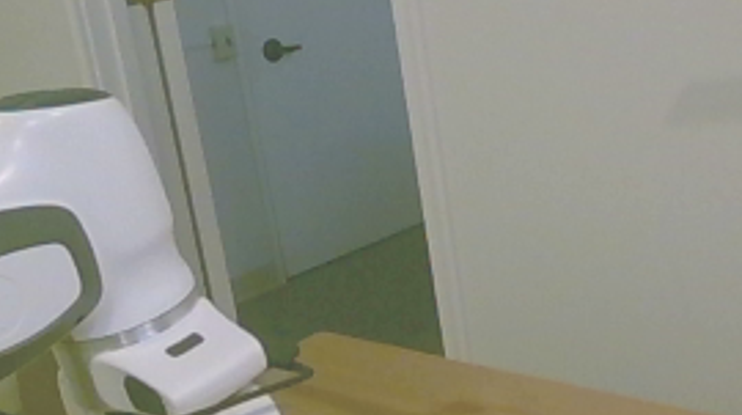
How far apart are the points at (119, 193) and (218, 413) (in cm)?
13.1
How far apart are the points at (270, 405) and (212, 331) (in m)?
0.054
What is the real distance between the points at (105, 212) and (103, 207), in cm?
0.3
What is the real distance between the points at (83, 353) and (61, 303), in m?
0.064
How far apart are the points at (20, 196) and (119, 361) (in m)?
0.107
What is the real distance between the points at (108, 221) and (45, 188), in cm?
3.8
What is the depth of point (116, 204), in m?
0.581
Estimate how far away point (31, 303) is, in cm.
53.4
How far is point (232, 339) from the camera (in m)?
0.610
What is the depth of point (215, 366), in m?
0.589
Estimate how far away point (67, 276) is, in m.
0.546
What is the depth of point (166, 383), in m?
0.579
